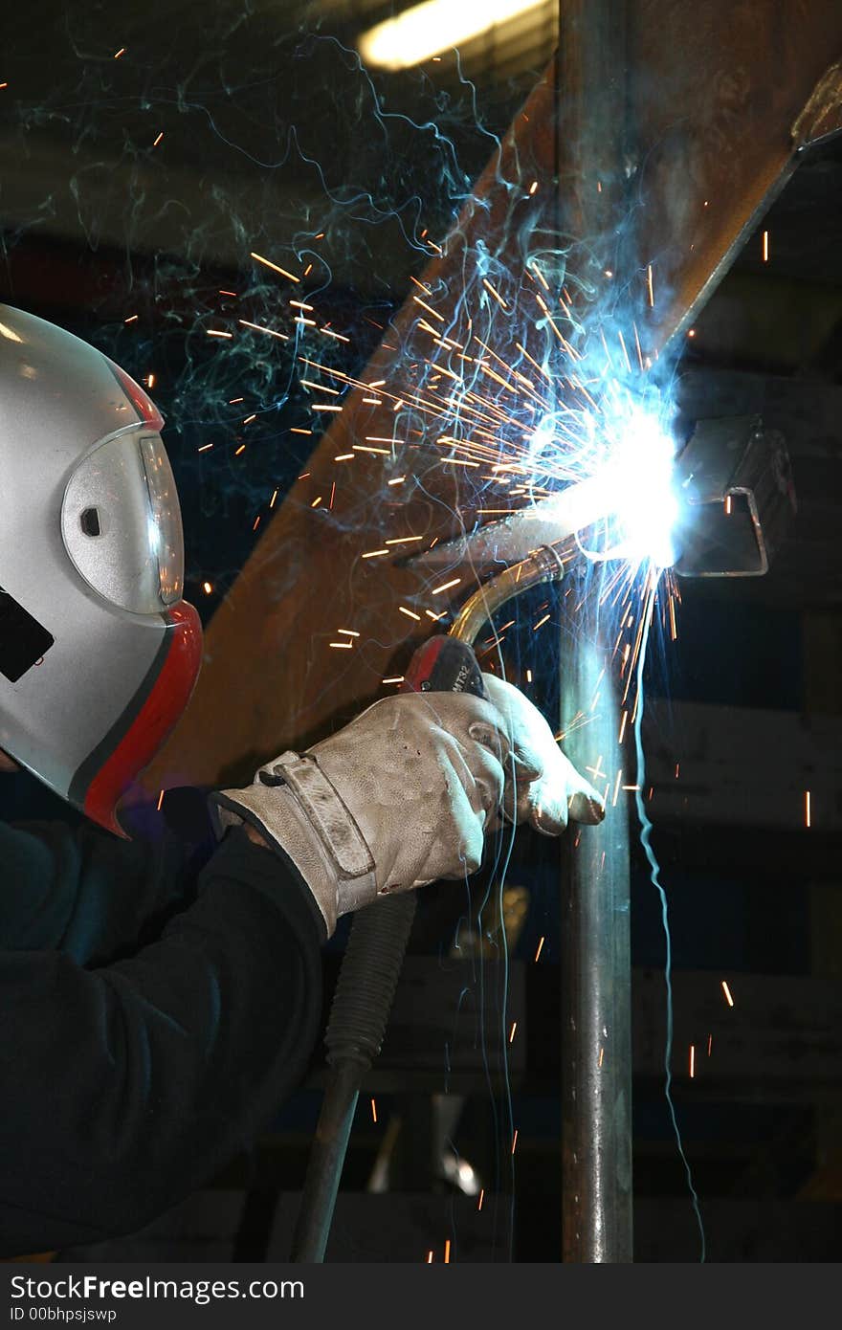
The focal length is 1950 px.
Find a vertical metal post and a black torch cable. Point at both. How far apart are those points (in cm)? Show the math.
Vertical metal post: at (593, 982), depth ≈ 147.1 cm
Black torch cable: at (351, 1056), depth ≈ 127.8 cm
Difference across the image ≈ 17.7 cm
Depth difference = 147.1 - 127.8 = 19.3 cm
Total distance = sqrt(difference across the image^2 + depth difference^2) = sqrt(17.7^2 + 19.3^2) = 26.2 cm
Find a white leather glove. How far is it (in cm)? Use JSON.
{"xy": [406, 793], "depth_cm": 129.0}
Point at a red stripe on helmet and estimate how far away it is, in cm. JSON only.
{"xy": [150, 717], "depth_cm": 139.9}
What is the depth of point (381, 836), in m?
1.28
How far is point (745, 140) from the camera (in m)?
1.41
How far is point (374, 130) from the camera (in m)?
1.84
